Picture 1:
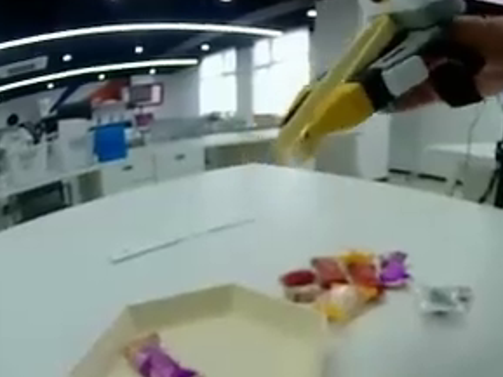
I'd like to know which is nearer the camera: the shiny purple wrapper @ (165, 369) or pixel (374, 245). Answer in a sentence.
The shiny purple wrapper @ (165, 369) is closest.

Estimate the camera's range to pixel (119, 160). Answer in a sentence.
It's roughly 2.421 metres from the lens.

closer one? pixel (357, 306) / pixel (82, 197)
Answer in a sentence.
Pixel (357, 306) is in front.

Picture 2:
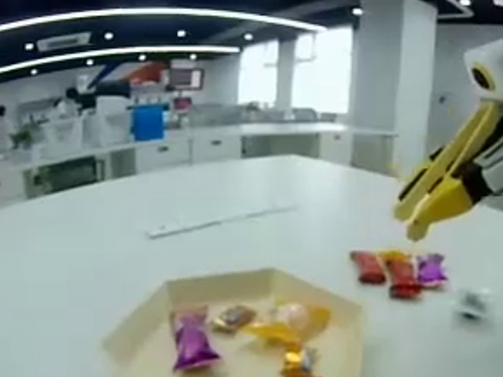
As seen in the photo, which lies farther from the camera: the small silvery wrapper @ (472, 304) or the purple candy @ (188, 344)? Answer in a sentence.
The small silvery wrapper is more distant.

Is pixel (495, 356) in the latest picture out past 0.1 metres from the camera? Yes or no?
yes

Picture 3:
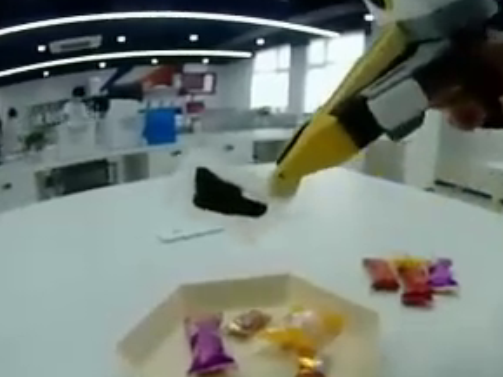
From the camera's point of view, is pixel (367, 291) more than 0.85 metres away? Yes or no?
no

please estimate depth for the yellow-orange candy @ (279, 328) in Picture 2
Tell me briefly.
0.281 metres or so.

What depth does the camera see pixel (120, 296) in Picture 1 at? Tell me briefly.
Close to 0.442 metres.

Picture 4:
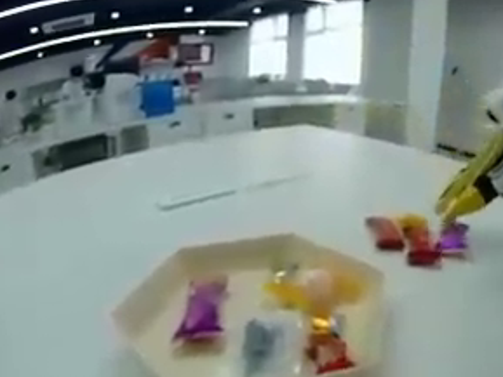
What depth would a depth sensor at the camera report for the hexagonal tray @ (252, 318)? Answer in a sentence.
The hexagonal tray @ (252, 318) sits about 0.260 metres away.

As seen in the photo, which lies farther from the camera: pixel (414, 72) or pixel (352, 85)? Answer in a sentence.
Pixel (352, 85) is the farther one.

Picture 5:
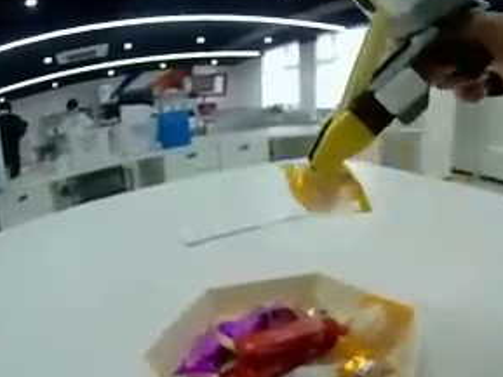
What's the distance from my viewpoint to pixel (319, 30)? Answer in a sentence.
It's roughly 5.936 metres from the lens.

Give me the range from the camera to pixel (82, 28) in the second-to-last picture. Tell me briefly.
5.717 metres from the camera.

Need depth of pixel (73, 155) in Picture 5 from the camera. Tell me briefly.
2.228 metres, roughly.

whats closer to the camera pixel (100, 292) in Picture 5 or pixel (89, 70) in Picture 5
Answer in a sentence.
I'd say pixel (100, 292) in Picture 5.

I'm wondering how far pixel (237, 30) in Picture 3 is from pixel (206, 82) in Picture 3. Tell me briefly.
approx 1.332 metres

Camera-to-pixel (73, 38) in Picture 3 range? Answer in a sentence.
The camera is 5.483 metres from pixel (73, 38) in Picture 3.

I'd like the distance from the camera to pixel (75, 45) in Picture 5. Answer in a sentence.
The camera is 5.439 metres from pixel (75, 45) in Picture 5.

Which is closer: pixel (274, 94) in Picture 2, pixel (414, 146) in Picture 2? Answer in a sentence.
The nearer one is pixel (414, 146) in Picture 2.

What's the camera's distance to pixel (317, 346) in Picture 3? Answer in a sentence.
The depth is 0.273 metres.

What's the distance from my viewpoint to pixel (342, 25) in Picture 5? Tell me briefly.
Somewhere near 5.752 metres.

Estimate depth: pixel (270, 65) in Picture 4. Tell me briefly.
Somewhere near 6.199 metres.

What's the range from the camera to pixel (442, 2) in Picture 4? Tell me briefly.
About 4.009 metres from the camera.

